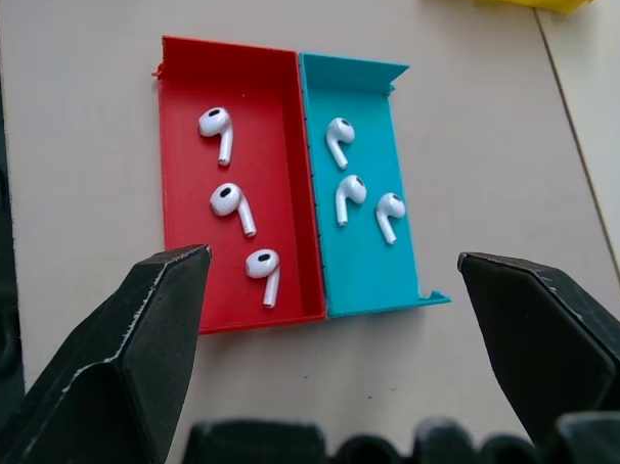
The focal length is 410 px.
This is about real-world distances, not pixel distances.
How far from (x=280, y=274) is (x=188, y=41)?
0.421ft

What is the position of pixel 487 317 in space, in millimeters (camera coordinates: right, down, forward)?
(41, 20, 92)

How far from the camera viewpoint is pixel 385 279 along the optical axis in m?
0.235

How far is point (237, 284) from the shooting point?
0.686ft

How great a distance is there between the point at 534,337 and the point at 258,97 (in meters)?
0.208

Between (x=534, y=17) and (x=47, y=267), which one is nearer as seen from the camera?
(x=47, y=267)

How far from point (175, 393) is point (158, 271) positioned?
0.024 m

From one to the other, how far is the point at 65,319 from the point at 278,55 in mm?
172

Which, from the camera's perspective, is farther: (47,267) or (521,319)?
(47,267)

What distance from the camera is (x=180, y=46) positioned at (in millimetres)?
204

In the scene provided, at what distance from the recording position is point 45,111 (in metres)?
0.204

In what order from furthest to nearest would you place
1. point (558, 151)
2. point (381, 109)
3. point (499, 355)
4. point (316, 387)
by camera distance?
point (558, 151), point (381, 109), point (316, 387), point (499, 355)

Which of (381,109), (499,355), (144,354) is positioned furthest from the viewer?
(381,109)

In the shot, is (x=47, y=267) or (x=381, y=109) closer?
(x=47, y=267)

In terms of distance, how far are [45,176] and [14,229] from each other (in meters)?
0.029

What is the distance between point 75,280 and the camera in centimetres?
19.0

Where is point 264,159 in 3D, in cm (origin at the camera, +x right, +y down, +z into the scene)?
(-2.6, -4.1, 23.2)

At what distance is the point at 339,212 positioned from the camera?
234 mm

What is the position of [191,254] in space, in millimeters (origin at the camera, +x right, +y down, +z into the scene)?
(-26, 5, 89)

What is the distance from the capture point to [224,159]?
219 mm

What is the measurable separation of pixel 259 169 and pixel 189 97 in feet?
0.184

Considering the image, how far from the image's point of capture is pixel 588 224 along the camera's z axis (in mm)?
306

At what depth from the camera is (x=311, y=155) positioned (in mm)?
212
